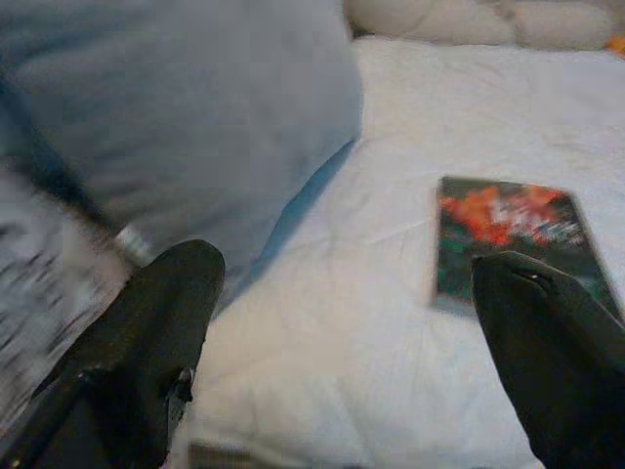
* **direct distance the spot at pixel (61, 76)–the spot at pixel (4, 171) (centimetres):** 6.5
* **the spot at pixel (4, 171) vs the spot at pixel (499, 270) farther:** spot at pixel (4, 171)
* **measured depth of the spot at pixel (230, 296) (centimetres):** 33.0
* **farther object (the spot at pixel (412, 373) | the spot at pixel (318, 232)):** spot at pixel (318, 232)
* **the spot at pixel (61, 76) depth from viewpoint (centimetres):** 22.4
